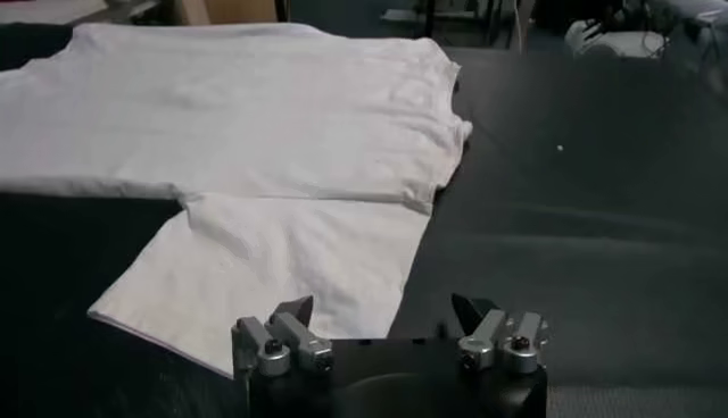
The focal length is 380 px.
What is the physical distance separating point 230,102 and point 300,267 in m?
0.286

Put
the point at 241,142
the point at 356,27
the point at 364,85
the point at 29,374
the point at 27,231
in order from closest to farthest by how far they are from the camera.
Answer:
the point at 29,374 → the point at 27,231 → the point at 241,142 → the point at 364,85 → the point at 356,27

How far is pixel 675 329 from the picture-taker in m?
0.237

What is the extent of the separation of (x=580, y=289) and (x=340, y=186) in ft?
0.666

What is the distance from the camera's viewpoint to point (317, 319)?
242mm

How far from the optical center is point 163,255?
0.914 ft

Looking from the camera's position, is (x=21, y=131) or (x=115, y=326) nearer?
(x=115, y=326)

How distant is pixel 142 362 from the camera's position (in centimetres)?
22.7

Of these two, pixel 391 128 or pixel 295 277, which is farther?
pixel 391 128

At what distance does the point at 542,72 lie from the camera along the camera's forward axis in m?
0.517

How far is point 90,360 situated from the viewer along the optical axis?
0.748ft

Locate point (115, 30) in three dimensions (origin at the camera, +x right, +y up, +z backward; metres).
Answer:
(-0.434, 0.321, -0.642)

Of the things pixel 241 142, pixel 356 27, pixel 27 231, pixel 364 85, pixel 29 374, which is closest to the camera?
pixel 29 374

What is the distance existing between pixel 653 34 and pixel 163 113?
2904 millimetres

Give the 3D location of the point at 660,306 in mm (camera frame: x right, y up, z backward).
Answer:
(199, -61, -250)

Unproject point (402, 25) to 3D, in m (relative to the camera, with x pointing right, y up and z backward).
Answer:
(0.324, 1.692, -3.322)

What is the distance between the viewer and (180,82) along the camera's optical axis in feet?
1.660

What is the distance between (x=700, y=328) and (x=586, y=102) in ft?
1.008

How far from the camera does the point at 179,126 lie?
0.420m

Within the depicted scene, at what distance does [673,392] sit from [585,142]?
0.853 ft

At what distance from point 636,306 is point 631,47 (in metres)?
2.654

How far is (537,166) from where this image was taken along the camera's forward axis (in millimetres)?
363

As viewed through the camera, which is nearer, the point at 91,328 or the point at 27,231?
the point at 91,328
